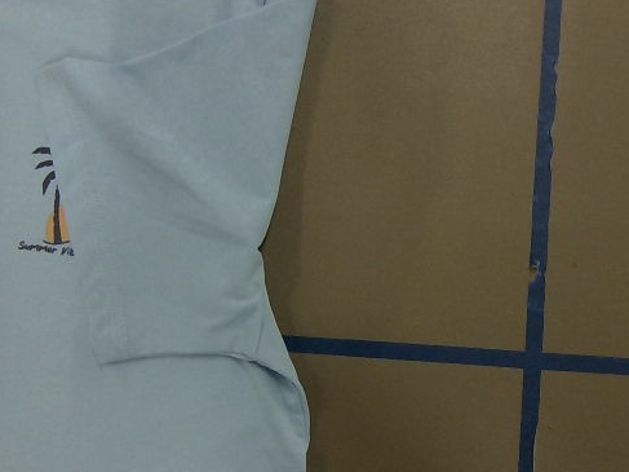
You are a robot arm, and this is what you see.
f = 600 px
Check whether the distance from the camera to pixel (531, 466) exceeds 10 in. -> yes
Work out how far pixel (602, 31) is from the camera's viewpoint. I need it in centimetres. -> 34.5 cm
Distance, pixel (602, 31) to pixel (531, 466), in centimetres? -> 25.9 cm
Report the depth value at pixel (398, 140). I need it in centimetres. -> 35.3 cm
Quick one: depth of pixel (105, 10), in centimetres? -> 36.9 cm
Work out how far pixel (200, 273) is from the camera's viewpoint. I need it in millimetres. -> 357 mm
